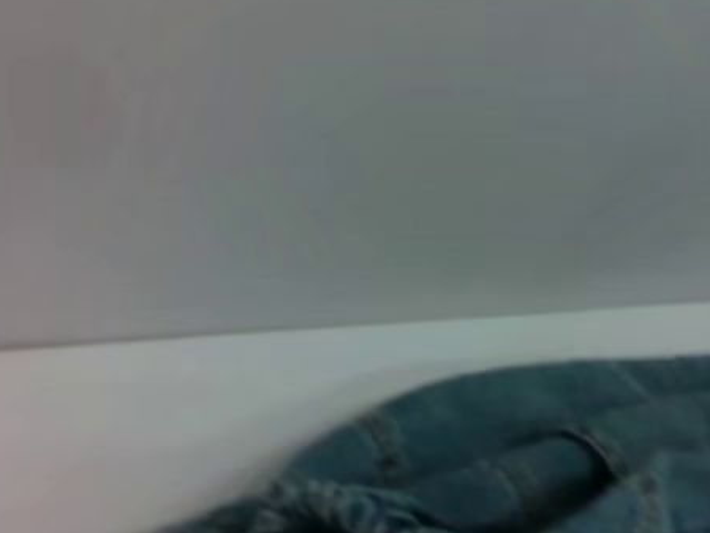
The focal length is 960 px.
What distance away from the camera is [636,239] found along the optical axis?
0.429 m

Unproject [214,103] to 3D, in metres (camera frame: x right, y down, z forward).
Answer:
(-0.041, -0.048, 0.284)

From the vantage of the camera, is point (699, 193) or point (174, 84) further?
point (699, 193)

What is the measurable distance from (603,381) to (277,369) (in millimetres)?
143

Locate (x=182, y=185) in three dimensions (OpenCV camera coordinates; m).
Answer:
(-0.055, -0.026, 0.307)

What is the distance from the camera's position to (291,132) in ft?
0.998

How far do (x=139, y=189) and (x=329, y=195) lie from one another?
6.7cm

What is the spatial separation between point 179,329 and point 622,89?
0.602 feet

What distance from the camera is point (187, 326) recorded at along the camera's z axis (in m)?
0.360

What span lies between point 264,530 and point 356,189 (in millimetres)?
123

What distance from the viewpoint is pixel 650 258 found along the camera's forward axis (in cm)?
44.8

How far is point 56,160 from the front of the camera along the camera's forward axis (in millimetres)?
282

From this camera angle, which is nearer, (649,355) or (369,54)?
(369,54)

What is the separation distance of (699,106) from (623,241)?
7.9 centimetres

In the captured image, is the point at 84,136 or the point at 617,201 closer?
the point at 84,136

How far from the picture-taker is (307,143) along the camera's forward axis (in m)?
0.310

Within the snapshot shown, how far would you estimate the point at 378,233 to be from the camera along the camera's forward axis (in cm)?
36.0

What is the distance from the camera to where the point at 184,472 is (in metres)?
0.321

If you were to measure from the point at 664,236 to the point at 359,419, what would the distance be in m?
0.182

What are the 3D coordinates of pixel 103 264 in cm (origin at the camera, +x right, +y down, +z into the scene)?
(-8.3, -0.1, 32.2)

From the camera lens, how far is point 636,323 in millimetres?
469
